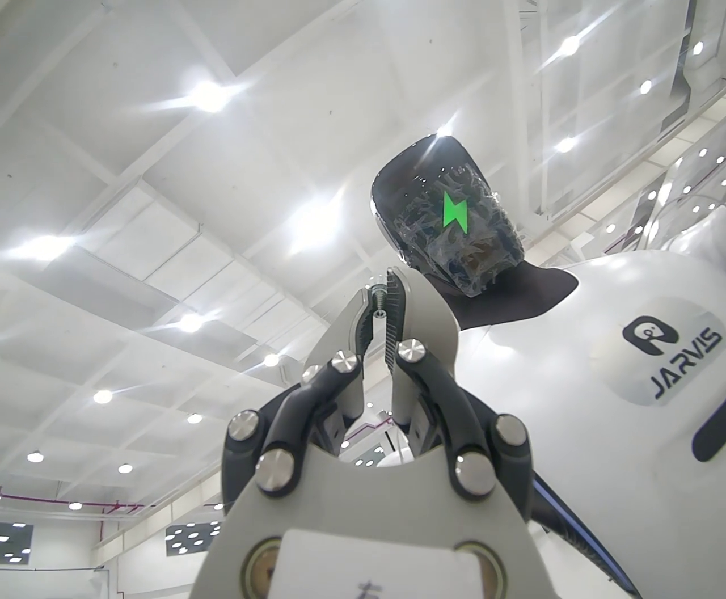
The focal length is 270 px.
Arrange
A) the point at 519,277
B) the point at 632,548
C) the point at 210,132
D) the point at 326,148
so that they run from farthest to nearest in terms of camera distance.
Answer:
the point at 326,148 > the point at 210,132 > the point at 519,277 > the point at 632,548

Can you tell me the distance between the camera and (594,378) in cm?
20.9

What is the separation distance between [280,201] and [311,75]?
1176 mm

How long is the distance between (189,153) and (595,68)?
4.301 metres

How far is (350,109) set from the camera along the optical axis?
2.533 m

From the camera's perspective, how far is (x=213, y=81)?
2.144 meters

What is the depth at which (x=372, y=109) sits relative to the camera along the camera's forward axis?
2.596 metres

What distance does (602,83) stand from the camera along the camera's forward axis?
116.83 inches

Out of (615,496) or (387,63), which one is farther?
(387,63)

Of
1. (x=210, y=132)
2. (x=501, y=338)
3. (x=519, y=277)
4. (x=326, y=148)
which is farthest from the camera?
(x=326, y=148)

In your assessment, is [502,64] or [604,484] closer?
[604,484]

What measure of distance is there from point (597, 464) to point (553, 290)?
0.539ft

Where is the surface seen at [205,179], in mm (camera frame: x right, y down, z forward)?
(-1605, -992, 2504)

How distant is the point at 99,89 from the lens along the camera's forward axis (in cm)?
192.6

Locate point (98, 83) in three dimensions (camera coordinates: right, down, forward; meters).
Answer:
(-2.207, -1.592, 1.900)

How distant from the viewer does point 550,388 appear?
0.229 meters

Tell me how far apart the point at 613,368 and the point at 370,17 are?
2.992 meters

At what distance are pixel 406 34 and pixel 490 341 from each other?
9.832 feet

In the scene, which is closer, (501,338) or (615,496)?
(615,496)

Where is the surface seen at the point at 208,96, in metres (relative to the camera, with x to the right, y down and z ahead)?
(-1.405, -1.588, 2.187)

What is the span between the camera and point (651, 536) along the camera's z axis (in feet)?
0.535

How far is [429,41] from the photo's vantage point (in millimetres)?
2380

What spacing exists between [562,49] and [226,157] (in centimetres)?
346.8
